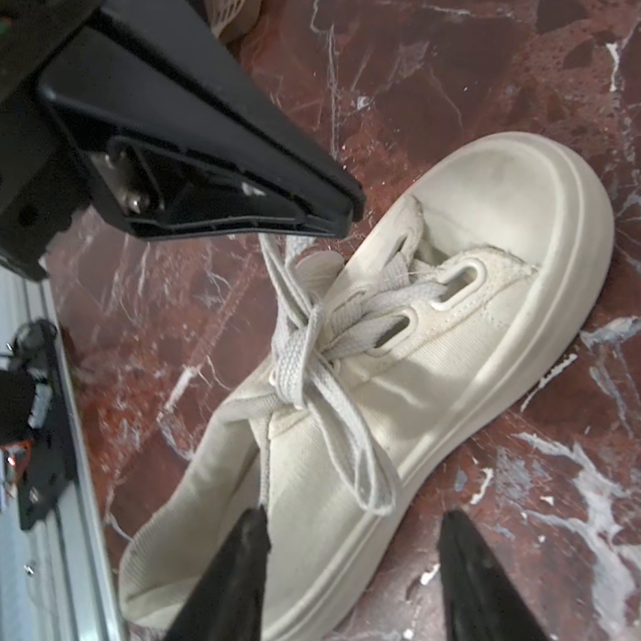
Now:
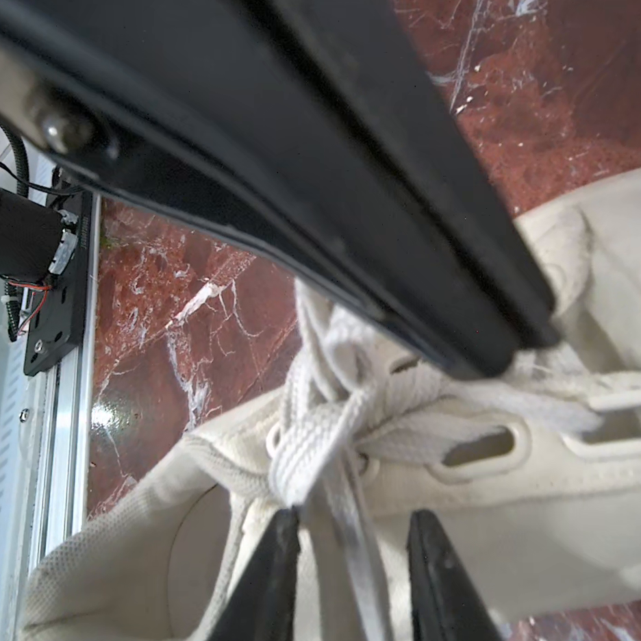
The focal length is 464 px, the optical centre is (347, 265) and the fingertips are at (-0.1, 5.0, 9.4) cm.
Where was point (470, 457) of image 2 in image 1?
[388, 337]
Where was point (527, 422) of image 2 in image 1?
[411, 305]
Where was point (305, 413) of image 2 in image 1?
[287, 343]
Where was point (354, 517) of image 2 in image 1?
[337, 390]
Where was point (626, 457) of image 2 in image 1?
[463, 298]
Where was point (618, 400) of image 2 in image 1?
[451, 273]
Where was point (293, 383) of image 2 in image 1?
[278, 332]
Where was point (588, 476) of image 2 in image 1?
[449, 318]
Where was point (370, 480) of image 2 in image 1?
[338, 371]
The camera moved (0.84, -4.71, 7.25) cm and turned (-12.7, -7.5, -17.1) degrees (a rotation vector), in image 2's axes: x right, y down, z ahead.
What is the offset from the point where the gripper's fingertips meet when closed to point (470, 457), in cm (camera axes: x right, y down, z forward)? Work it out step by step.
Match in image 1: (388, 337)
Lens distortion: small
With the camera's turn undone = (388, 337) rotated by (12.7, 7.5, 17.1) degrees = (441, 253)
Disparity in y = 253 - 457 = -204 px
Pixels from centre = 253 - 265 = -12 px
Depth = (focal length * move down - pixels from centre * move ahead) / disparity = (464 * (-4.71) - (-12) * 7.25) / (-204) = (-2185.44 - (-87)) / (-204) = -2098.44 / (-204) = 10.3 cm
Right of the camera: about 2.7 cm
Down from the camera: about 4.0 cm
Offset = (right, down, depth) - fingertips = (2.7, 4.0, 10.3) - (-0.1, 5.0, 9.4) = (2.8, -1.0, 0.9) cm
If I closed now, would that point be between the fingertips? maybe
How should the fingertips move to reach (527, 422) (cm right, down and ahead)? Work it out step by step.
Match in image 1: (411, 305)
Lens distortion: small
With the camera's turn undone = (411, 305) rotated by (12.7, 7.5, 17.1) degrees = (474, 230)
Disparity in y = 230 - 422 = -192 px
Pixels from centre = 230 - 265 = -35 px
Depth = (focal length * move down - pixels from centre * move ahead) / disparity = (464 * (-4.71) - (-35) * 7.25) / (-192) = (-2185.44 - (-253.75)) / (-192) = -1931.69 / (-192) = 10.1 cm
Right of the camera: about 3.9 cm
Down from the camera: about 3.2 cm
Offset = (right, down, depth) - fingertips = (3.9, 3.2, 10.1) - (-0.1, 5.0, 9.4) = (4.0, -1.8, 0.7) cm
If I closed now, would that point be between the fingertips? maybe
